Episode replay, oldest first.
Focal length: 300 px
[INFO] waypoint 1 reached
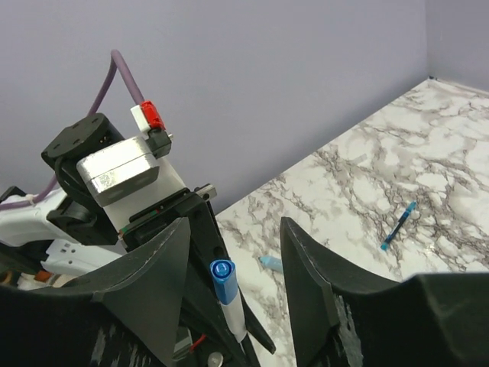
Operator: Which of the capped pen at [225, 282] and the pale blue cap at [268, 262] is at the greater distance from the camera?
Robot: the pale blue cap
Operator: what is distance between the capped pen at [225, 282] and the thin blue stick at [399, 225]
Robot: 19.6 in
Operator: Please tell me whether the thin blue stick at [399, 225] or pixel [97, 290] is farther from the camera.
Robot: the thin blue stick at [399, 225]
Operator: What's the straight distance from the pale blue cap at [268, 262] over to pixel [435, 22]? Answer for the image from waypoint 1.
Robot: 27.0 in
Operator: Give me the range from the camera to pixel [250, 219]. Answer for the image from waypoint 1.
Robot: 28.4 in
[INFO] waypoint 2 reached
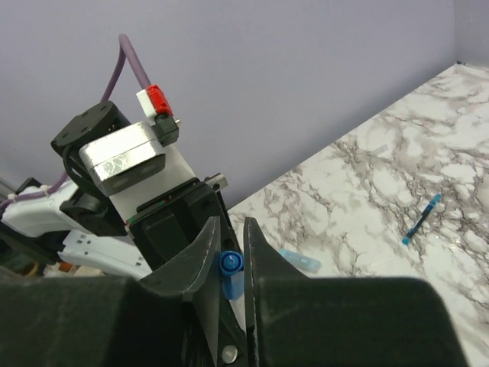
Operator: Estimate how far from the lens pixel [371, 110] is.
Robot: 30.7 in
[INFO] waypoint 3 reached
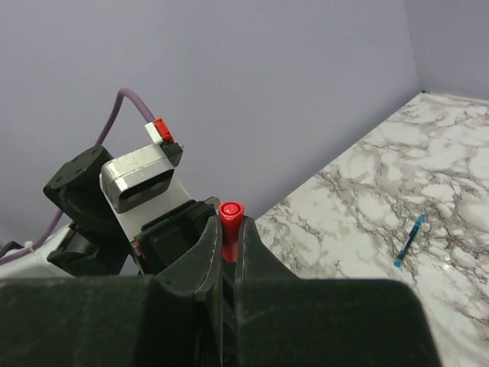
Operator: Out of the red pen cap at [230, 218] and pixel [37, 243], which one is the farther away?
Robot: pixel [37, 243]
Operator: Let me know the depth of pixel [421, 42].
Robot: 29.1 in
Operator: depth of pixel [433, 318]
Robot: 17.0 in
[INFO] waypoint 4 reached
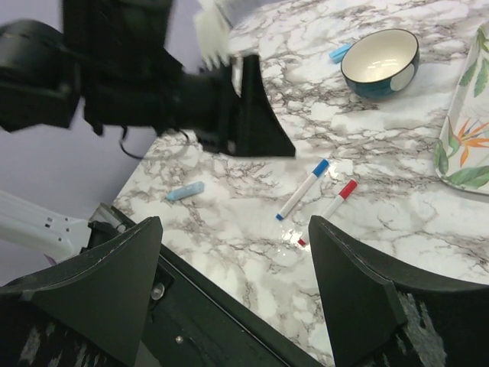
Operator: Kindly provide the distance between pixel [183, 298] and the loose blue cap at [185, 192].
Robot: 8.4 in
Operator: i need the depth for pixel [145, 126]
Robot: 10.5 in
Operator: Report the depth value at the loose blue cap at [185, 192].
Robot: 24.7 in
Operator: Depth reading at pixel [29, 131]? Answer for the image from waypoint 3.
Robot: 21.3 in
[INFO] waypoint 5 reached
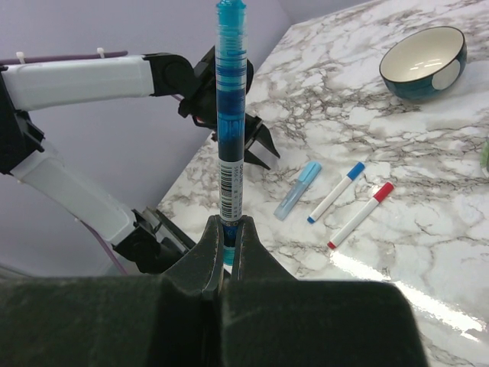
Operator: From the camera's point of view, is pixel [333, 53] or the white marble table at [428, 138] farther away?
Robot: pixel [333, 53]
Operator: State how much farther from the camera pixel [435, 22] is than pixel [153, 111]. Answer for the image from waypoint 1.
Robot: 20.3 in
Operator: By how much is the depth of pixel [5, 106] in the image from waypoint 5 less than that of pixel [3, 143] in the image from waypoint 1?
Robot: 7.9 in
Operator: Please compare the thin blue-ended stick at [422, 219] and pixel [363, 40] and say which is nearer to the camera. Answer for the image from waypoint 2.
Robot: the thin blue-ended stick at [422, 219]
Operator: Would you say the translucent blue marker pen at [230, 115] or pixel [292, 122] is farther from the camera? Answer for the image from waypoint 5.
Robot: pixel [292, 122]
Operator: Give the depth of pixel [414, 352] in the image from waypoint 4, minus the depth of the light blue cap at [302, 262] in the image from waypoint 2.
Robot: -20.2 in
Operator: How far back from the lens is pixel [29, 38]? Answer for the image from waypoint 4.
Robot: 8.9 in
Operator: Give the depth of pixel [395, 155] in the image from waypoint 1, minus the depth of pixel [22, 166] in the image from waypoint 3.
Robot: 4.0 in
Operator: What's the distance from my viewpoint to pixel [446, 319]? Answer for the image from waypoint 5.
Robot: 11.8 in
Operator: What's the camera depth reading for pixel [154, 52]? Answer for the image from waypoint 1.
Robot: 22.3 in
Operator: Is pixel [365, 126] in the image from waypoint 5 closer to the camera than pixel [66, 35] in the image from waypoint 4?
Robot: no
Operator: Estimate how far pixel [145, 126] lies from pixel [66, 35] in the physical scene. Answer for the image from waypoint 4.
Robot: 3.4 in
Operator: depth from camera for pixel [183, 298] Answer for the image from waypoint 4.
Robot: 20.1 in
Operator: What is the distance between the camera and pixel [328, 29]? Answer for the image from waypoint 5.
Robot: 31.0 in
